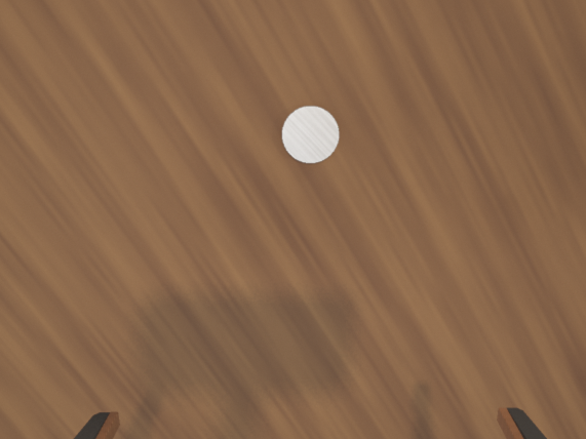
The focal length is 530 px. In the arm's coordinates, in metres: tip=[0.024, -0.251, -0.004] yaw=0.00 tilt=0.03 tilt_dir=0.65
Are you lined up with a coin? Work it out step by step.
Coin: pixel (310, 134)
Going straight down, the gripper lands at: (303, 286)
Gap right in the image ≈ 0.004 m
Gap up in the image ≈ 0.066 m
Image right, in the arm's axes = (cos(yaw), sin(yaw)) = (cos(0.00), sin(0.00)) = (1.000, 0.000)
Image up, in the arm's axes = (-sin(yaw), cos(yaw)) = (0.000, 1.000)
Move = gap right * image right + gap up * image up = 0.004 * (1.000, 0.000) + 0.066 * (0.000, 1.000) = (0.004, 0.066) m
Goal = tip + move = (0.024, -0.251) + (0.004, 0.066) = (0.028, -0.185) m
Distance to move = sqrt(0.004^2 + 0.066^2) = 0.066 m
Lined up (within 0.02 m)? 0.066 >= 0.02, so no
